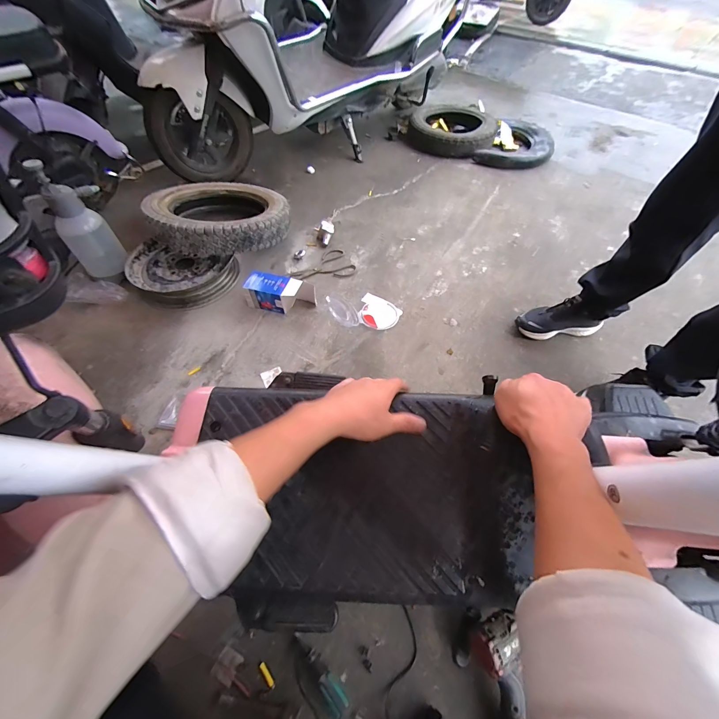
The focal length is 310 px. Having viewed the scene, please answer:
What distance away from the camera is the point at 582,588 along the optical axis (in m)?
0.207

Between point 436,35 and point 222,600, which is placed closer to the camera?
point 222,600

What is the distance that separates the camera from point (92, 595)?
7.57 inches

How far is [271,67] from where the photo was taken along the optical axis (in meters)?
1.120

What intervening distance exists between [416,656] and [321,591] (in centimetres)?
32.7

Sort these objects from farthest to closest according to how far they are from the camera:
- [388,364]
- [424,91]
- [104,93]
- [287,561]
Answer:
[424,91]
[104,93]
[388,364]
[287,561]

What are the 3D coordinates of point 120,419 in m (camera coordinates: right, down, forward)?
(-0.330, 0.083, 0.433)

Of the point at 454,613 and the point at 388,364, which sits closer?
the point at 454,613

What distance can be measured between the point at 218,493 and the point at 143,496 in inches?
1.94

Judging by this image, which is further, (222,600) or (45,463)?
(222,600)

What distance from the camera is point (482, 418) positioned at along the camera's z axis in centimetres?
39.9

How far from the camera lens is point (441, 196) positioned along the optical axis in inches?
53.33

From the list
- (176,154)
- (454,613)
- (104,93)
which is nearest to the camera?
(454,613)

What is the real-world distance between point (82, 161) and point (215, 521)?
146.5cm

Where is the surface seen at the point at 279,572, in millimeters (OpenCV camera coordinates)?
(-91, 243, 356)

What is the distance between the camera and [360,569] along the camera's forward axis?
0.355 meters

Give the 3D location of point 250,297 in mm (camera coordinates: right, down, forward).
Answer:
(-320, -180, 916)

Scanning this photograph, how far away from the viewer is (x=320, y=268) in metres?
1.061

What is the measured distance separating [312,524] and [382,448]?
0.397 ft

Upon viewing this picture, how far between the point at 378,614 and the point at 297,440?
1.516ft

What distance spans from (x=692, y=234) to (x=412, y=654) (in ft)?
2.973

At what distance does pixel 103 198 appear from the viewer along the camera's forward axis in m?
1.158

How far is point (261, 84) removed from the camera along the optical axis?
1148 mm
